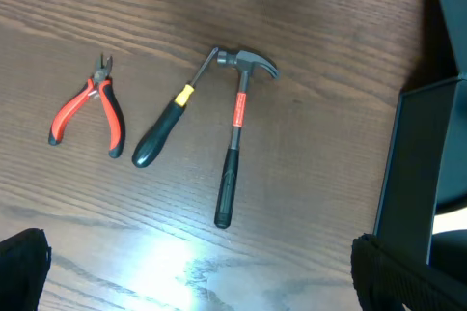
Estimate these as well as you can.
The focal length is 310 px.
In the pointing direction, the distance still to close between the jaws and the pliers at (97,85) is 255 millimetres.
The side-to-side move that centers the gripper on the pliers at (97,85) is 111 millimetres to the left.
